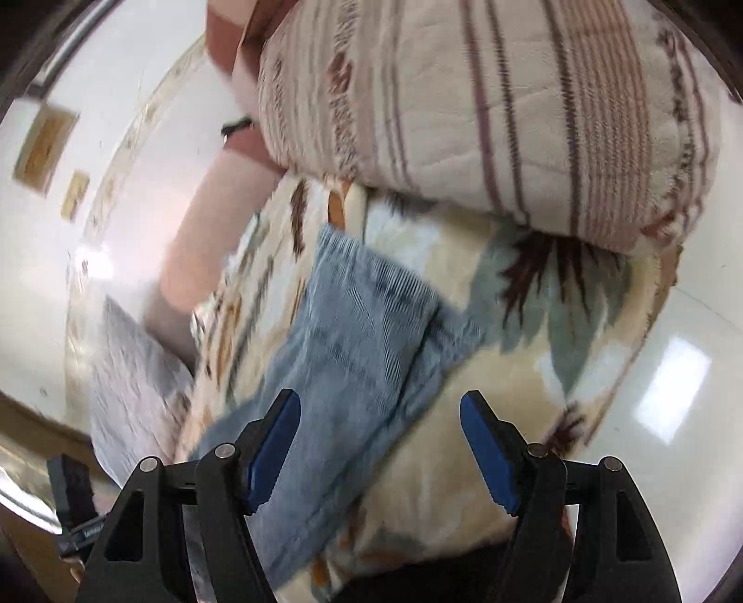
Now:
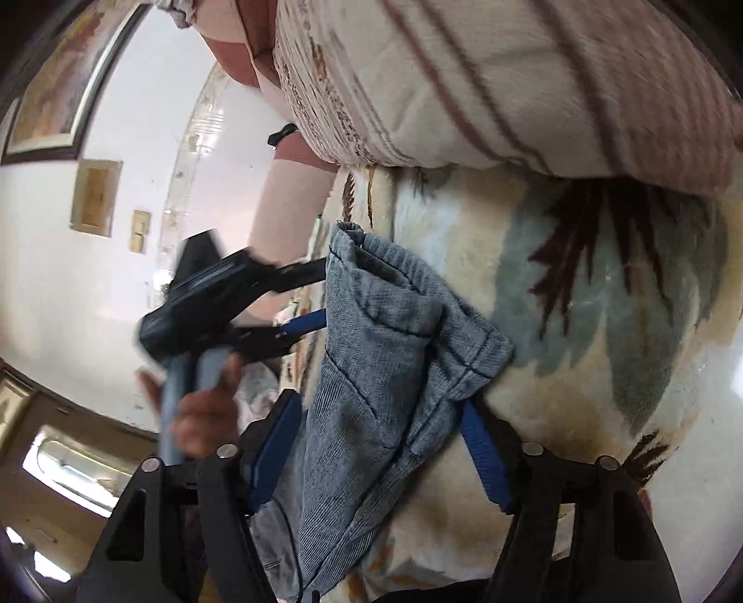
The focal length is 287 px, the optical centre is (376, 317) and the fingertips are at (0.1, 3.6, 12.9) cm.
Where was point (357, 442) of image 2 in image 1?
[349, 413]
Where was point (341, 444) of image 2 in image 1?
[329, 419]
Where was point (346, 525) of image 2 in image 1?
[319, 503]
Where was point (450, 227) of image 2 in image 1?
[431, 244]
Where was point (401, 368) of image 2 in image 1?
[404, 342]
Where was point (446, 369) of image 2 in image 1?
[440, 346]
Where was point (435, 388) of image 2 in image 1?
[429, 360]
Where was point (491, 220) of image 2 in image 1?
[468, 244]
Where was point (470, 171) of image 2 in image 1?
[454, 207]
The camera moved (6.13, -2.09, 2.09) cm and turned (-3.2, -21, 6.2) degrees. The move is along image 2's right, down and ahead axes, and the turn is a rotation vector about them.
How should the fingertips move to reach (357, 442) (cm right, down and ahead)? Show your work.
Same point in image 1: (349, 413)
Lens distortion: small
Without the rotation = (349, 413) rotated by (3.2, 21, -6.2) degrees = (466, 395)
Parallax in x = 466 - 357 = 109 px
Pixels from centre = 466 - 376 = 90 px
Depth = (focal length * move right - pixels from centre * move ahead) / parallax = (287 * 6.13 - 90 * 2.09) / 109 = (1759.31 - 188.1) / 109 = 1571.21 / 109 = 14.4 cm
Right of the camera ≈ -1.0 cm
Down from the camera ≈ 6.7 cm
From the fingertips = (right, down, depth) - fingertips = (-1.0, 6.7, 14.4) - (0.1, 3.6, 12.9) = (-1.1, 3.1, 1.5) cm
If I closed now, would that point be between the fingertips? no
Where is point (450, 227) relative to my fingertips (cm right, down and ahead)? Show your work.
Same point in image 1: (431, 244)
Lens distortion: small
Without the rotation = (431, 244) rotated by (3.2, 21, -6.2) degrees = (545, 201)
Parallax in x = 545 - 450 = 95 px
Pixels from centre = 545 - 376 = 169 px
Depth = (focal length * move right - pixels from centre * move ahead) / parallax = (287 * 6.13 - 169 * 2.09) / 95 = (1759.31 - 353.21) / 95 = 1406.1 / 95 = 14.8 cm
Right of the camera ≈ 4.1 cm
Down from the camera ≈ -5.0 cm
From the fingertips = (right, down, depth) - fingertips = (4.1, -5.0, 14.8) - (0.1, 3.6, 12.9) = (4.0, -8.6, 1.9) cm
If I closed now, would that point be between the fingertips? no
